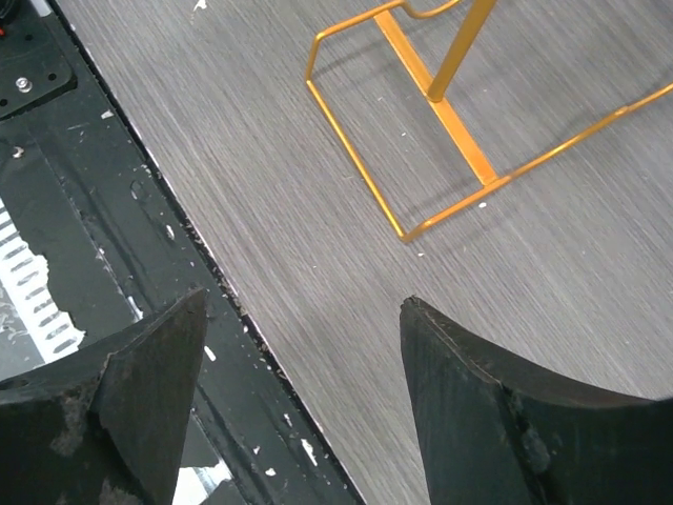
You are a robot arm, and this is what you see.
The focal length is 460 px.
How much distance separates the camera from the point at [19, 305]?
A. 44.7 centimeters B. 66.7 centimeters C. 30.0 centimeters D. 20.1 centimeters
C. 30.0 centimeters
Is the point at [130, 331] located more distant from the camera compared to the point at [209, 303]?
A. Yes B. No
B. No
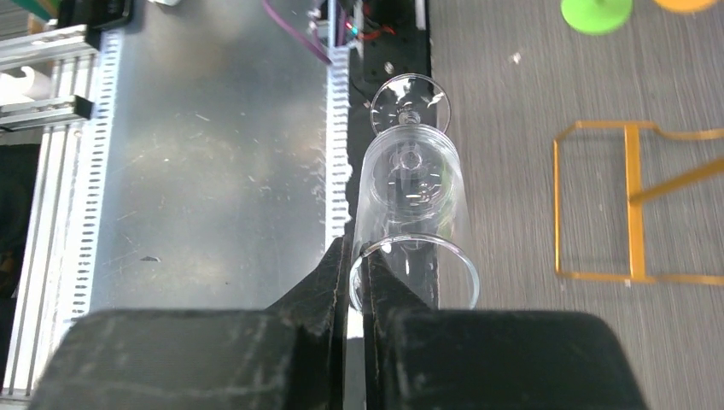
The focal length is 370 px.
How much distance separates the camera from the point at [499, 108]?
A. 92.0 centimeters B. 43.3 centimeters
B. 43.3 centimeters
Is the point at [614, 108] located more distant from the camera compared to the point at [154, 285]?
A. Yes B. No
B. No
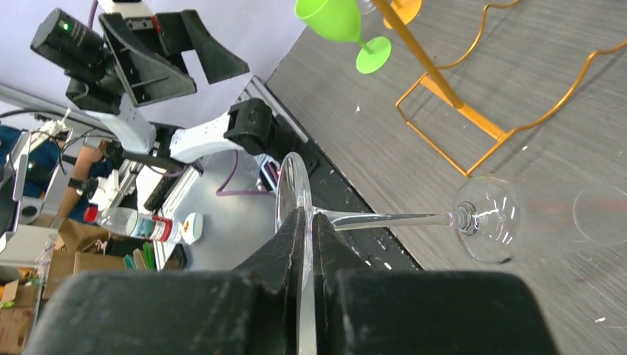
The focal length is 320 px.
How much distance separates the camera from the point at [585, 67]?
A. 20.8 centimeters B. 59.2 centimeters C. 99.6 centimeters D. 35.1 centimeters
D. 35.1 centimeters
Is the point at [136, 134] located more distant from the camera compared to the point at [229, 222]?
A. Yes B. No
B. No
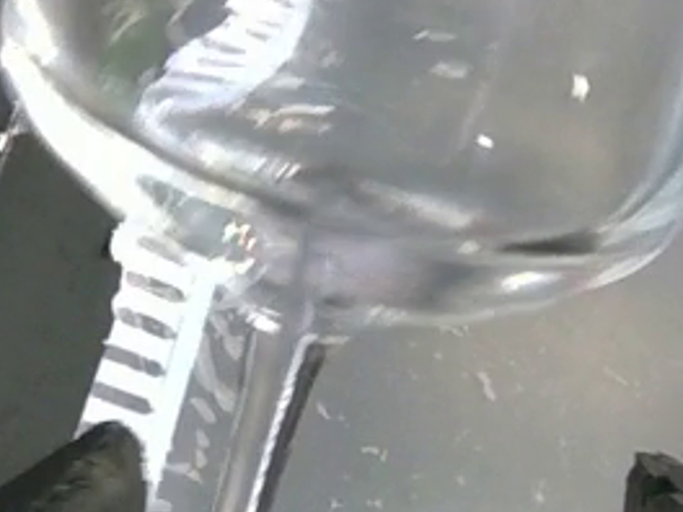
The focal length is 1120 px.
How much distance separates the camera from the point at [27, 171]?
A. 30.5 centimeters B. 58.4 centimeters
A. 30.5 centimeters
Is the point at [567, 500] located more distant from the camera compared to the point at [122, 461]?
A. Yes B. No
A. Yes
